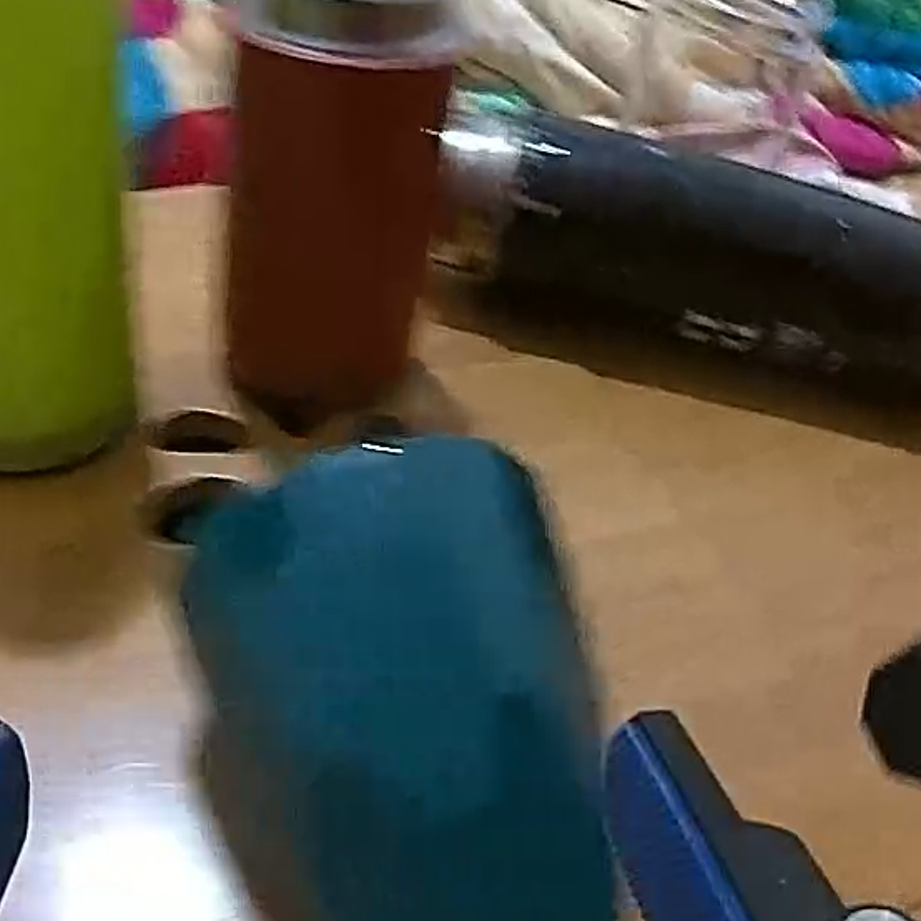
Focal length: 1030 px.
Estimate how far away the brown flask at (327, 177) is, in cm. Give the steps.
Actual size ~ 5.3 cm
Endpoints: (229, 173), (444, 183)
Apparent size = sqrt((444 - 229)**2 + (183 - 173)**2) = 215 px
Depth = focal length * actual size / apparent size = 1030 * 5.3 / 215 = 25.4 cm
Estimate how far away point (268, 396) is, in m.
0.282
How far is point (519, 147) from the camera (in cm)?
29.1
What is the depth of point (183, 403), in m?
0.283
